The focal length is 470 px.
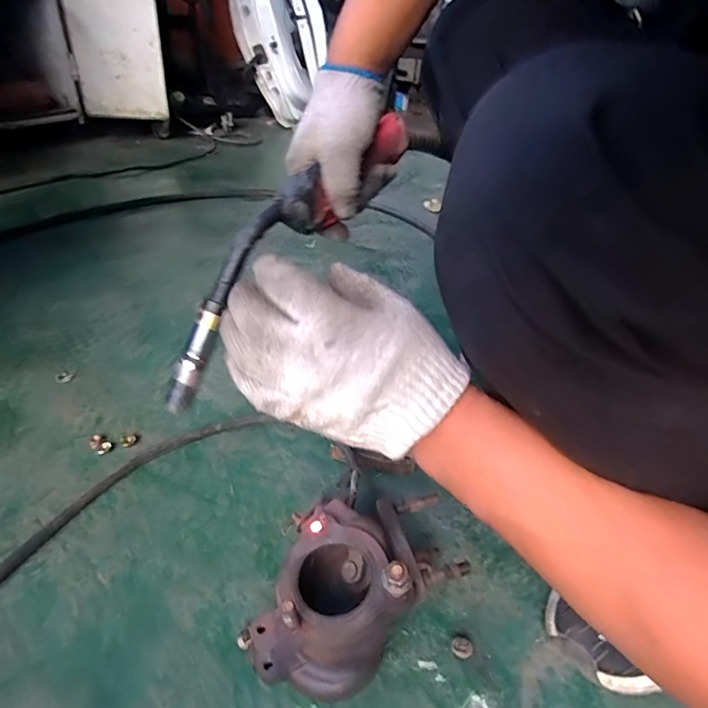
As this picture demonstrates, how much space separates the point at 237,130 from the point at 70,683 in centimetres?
218.5

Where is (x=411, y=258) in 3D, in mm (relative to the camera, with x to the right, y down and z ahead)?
(132, -220, 1091)

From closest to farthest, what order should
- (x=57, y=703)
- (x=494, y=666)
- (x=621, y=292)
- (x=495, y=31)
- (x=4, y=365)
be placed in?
(x=621, y=292) → (x=57, y=703) → (x=494, y=666) → (x=495, y=31) → (x=4, y=365)

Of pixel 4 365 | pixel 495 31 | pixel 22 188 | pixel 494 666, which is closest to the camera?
pixel 494 666

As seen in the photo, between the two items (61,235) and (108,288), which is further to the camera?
(61,235)

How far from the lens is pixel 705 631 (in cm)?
20.5

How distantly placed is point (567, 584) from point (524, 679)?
19.7 centimetres

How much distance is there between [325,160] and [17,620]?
471 millimetres

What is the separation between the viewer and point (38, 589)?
0.41 metres

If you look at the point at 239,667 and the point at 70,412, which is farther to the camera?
the point at 70,412

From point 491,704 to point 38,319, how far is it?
80.8cm

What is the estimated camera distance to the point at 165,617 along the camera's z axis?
1.324ft

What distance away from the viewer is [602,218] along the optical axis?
0.538ft

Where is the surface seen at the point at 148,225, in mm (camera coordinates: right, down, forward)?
(-487, -303, 1117)

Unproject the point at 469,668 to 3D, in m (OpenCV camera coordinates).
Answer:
(0.095, 0.259, 0.389)

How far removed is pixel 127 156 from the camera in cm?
155.3

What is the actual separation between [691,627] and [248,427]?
1.563 ft

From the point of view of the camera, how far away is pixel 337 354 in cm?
27.8

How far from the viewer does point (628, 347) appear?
6.48 inches

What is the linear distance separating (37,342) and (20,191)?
77.2cm

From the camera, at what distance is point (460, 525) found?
1.647ft

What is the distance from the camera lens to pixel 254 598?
1.384 ft
